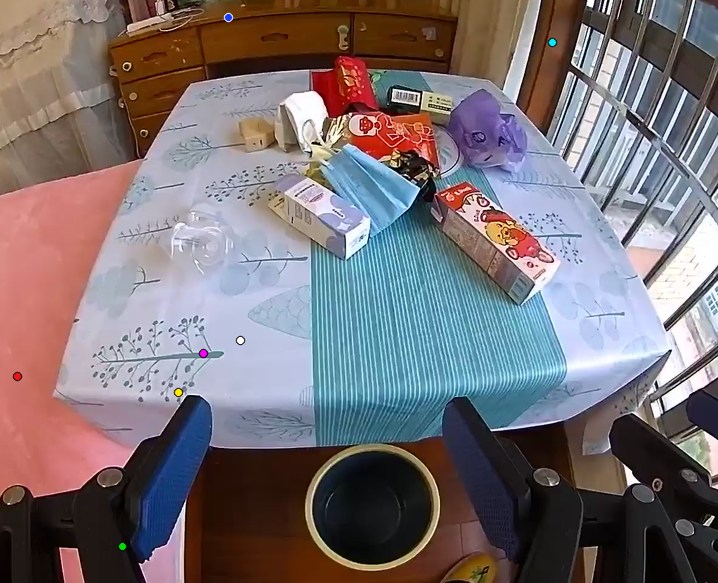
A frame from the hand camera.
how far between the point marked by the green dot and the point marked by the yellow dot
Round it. 9 inches
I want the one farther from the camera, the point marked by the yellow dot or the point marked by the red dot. the point marked by the red dot
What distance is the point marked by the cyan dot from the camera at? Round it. 30 inches
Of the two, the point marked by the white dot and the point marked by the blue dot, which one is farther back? the point marked by the blue dot
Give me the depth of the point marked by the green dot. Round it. 2 inches
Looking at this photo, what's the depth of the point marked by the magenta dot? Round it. 11 inches
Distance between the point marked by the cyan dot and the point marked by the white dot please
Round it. 43 inches
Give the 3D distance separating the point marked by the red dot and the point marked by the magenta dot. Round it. 16 inches
